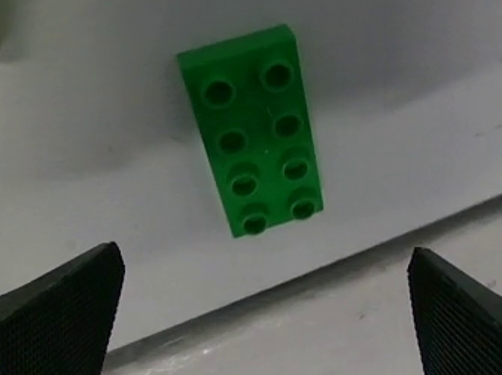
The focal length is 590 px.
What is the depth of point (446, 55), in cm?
17.7
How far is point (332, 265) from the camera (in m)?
0.224
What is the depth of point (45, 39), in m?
0.144
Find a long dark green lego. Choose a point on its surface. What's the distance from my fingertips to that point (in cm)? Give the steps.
Where the fingertips would meet: pixel (262, 254), depth ≈ 14.9 cm
Long dark green lego: pixel (243, 81), depth ≈ 15.5 cm
Forward = object depth − fingertip depth = 15.5 − 14.9 = 0.6 cm
Right of the fingertips ≈ -0.5 cm
Down from the fingertips ≈ -4.5 cm
Distance = √(forward² + right² + down²) = √(0.6² + (-0.5)² + (-4.5)²) = 4.6 cm
